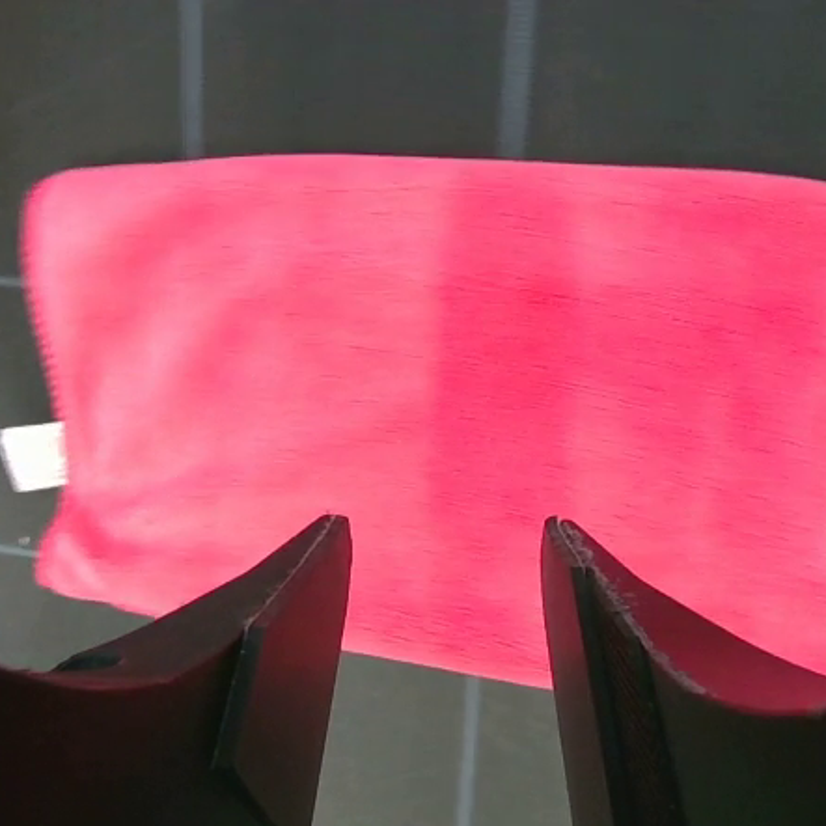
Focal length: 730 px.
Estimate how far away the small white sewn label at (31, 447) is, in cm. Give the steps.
Actual span ≈ 2.4 cm
Edges: (28, 425), (37, 488)
Span in pixels = √((37 − 28)² + (488 − 425)²) = 64 px
Distance = focal length × actual span ÷ span in pixels = 730 × 2.4 ÷ 64 = 27.4 cm
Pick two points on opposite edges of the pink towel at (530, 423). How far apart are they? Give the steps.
Actual span ≈ 15.9 cm
Edges: (519, 680), (543, 164)
Span in pixels = √((543 − 519)² + (680 − 164)²) = 517 px
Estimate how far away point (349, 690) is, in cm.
27.5
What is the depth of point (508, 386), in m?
0.22
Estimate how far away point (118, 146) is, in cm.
25.2
